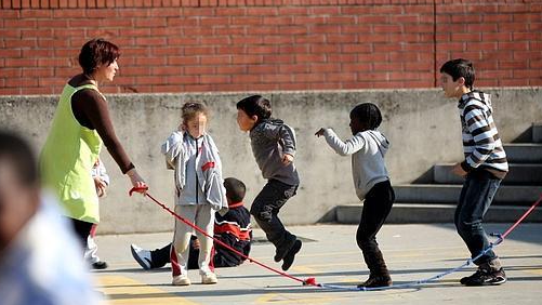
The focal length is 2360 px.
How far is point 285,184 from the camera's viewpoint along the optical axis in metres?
20.3

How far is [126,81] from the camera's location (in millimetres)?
28873

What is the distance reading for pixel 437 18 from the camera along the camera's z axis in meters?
30.2

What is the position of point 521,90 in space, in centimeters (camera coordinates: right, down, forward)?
(314, -78, 2954)

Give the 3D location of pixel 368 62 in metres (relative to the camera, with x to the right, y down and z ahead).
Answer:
(1.24, -1.15, 30.04)

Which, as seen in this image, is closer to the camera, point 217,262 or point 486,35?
point 217,262

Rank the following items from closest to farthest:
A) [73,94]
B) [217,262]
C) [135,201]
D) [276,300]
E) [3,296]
[3,296] < [73,94] < [276,300] < [217,262] < [135,201]

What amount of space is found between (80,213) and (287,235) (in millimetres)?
6345

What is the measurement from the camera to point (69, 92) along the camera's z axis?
14344mm

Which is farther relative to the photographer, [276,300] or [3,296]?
[276,300]

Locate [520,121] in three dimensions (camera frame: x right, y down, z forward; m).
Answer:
(3.13, -0.39, 29.54)

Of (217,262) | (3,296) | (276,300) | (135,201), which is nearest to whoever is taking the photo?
(3,296)

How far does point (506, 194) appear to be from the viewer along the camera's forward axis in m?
28.2

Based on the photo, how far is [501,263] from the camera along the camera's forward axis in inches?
815

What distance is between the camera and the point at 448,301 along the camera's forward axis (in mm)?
16847

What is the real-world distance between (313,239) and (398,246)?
1.78 m

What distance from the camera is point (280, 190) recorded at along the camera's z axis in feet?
66.5

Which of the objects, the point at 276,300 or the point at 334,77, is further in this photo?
the point at 334,77

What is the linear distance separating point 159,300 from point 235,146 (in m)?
10.6

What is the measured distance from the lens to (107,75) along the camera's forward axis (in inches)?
593

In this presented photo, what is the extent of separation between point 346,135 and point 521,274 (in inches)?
364

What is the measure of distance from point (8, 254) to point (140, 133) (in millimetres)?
22364

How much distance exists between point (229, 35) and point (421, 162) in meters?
2.86
